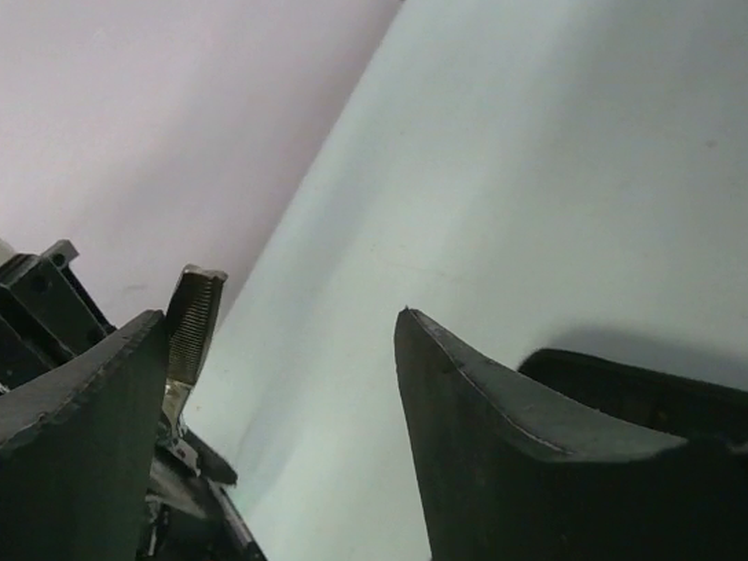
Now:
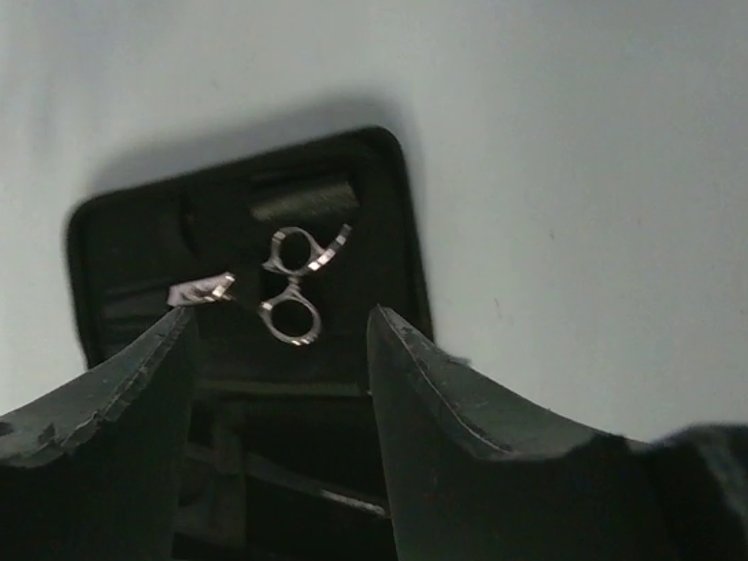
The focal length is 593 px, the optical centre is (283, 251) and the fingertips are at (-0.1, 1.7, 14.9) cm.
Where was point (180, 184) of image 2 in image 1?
[665, 382]
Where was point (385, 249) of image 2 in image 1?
out of view
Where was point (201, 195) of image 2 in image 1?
[686, 402]
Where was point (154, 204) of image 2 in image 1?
[627, 386]
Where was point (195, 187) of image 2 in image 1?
[682, 393]
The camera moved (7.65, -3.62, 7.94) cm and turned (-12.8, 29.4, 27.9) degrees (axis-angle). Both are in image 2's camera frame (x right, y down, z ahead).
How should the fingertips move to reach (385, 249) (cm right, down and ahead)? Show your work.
In image 1: out of view, so can't triangulate
Depth by eye ≈ 26.1 cm
Right of the camera = (x - centre x) * depth / focal length = (385 - 283) * 26.1 / 593 = 4.5 cm
Down from the camera = (y - centre y) * depth / focal length = (249 - 251) * 26.1 / 593 = -0.1 cm
From the fingertips = (right, down, depth) - fingertips = (4.5, -0.1, 26.1) - (-0.1, 1.7, 14.9) = (4.6, -1.8, 11.2) cm
Is that point where the fingertips would close? no
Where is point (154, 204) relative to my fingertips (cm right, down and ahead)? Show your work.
In image 1: (627, 386)
Lens distortion: small
With the camera's turn undone = (627, 386) rotated by (12.8, -29.4, -27.9) degrees = (288, 161)
Shift in x = 288 - 154 = 134 px
Pixels from centre = 288 - 283 = 5 px
Depth = (focal length * move right - pixels from centre * move ahead) / shift = (593 * 7.65 - 5 * 7.94) / 134 = (4536.45 - 39.7) / 134 = 4496.75 / 134 = 33.6 cm
Right of the camera = (x - centre x) * depth / focal length = (154 - 283) * 33.6 / 593 = -7.3 cm
Down from the camera = (y - centre y) * depth / focal length = (204 - 251) * 33.6 / 593 = -2.7 cm
From the fingertips = (right, down, depth) - fingertips = (-7.3, -2.7, 33.6) - (-0.1, 1.7, 14.9) = (-7.2, -4.4, 18.7) cm
Is that point where the fingertips would close? no
